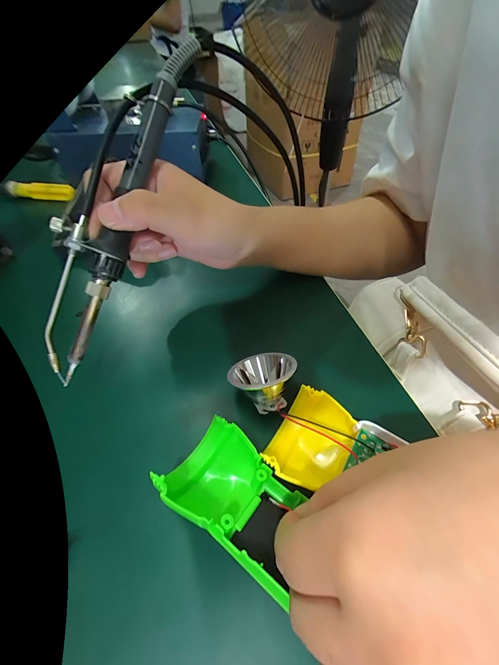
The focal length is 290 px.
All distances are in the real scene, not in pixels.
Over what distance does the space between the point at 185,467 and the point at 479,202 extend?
9.02 inches

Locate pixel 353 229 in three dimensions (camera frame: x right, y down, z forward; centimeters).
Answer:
(8.9, -8.8, 25.0)

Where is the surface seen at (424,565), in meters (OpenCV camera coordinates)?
(0.042, 0.056, 0.070)

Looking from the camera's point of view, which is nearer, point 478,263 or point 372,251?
point 478,263

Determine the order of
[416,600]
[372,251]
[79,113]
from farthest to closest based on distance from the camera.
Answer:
1. [79,113]
2. [372,251]
3. [416,600]

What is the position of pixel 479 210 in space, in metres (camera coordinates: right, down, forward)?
(0.135, -0.072, 0.172)

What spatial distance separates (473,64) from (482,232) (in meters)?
0.093

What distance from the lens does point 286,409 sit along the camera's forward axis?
0.608 ft

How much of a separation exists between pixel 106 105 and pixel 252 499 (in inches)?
17.76

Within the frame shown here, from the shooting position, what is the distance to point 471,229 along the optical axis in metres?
0.180

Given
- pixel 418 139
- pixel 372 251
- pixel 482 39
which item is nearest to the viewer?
pixel 482 39

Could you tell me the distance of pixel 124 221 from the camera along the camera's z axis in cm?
16.1

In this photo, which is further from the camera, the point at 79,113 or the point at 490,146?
the point at 79,113

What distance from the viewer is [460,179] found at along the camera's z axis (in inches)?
7.06

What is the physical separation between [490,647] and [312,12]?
3.052 feet

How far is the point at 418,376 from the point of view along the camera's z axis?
0.208 metres

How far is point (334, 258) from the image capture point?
25.5 centimetres

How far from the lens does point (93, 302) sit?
174 mm

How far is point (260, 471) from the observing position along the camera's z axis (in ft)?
0.506

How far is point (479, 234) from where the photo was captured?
0.176 m

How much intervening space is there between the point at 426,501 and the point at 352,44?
772mm

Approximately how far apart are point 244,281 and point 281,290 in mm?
35

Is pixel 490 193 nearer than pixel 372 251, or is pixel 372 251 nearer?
pixel 490 193
